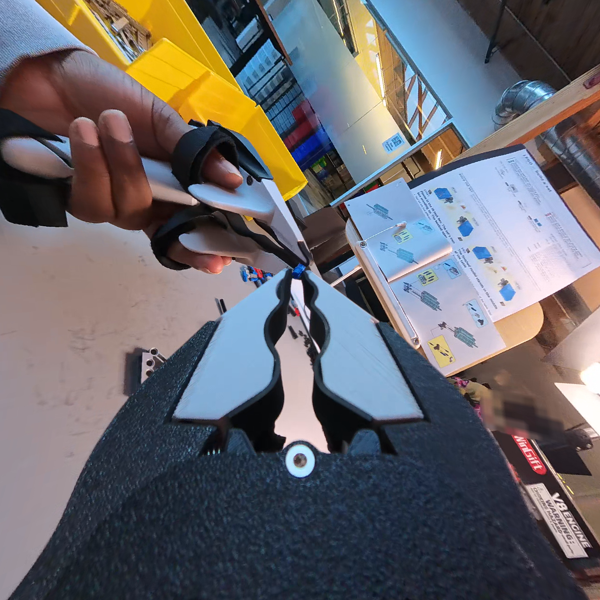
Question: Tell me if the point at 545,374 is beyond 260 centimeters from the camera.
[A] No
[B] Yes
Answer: [B]

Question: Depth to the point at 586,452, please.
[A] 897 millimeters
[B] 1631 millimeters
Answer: [B]

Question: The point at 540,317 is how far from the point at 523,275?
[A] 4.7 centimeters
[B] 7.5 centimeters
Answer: [B]

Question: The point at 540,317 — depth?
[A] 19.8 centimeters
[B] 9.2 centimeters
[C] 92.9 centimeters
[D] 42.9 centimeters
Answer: [D]

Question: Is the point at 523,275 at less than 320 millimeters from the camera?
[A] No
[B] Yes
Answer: [A]

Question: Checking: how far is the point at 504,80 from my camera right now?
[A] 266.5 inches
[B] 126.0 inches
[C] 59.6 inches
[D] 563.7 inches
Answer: [B]

